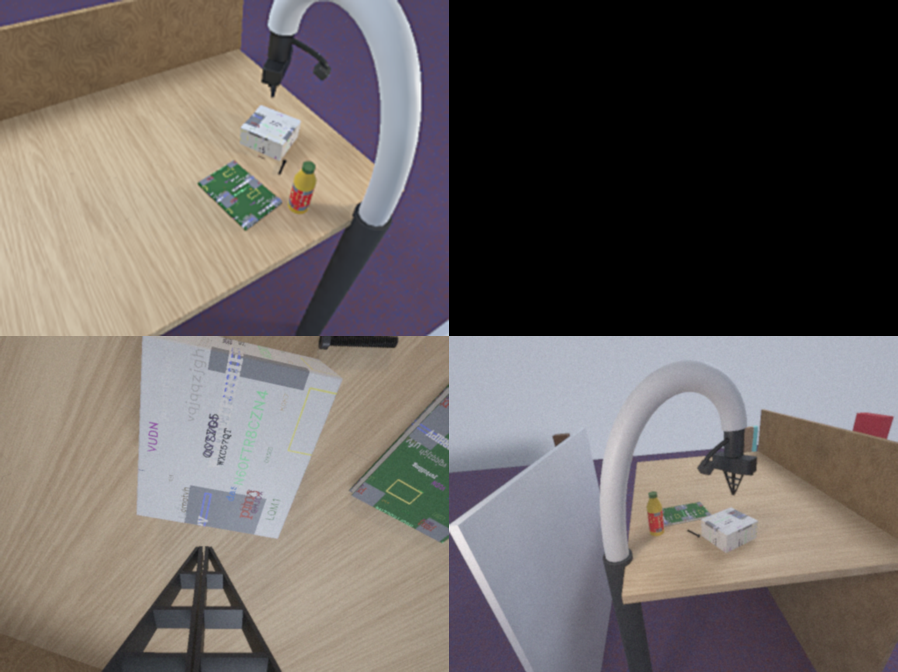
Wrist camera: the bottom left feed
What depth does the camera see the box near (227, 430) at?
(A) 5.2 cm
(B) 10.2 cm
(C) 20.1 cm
C
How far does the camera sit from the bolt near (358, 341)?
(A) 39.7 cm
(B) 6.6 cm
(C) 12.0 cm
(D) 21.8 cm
D
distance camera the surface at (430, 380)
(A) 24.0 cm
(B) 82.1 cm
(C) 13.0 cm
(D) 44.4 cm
A
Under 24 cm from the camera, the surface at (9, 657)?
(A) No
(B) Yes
A
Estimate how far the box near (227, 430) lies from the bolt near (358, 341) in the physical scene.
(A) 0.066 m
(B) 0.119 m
B
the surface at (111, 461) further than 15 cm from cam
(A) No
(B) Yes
B
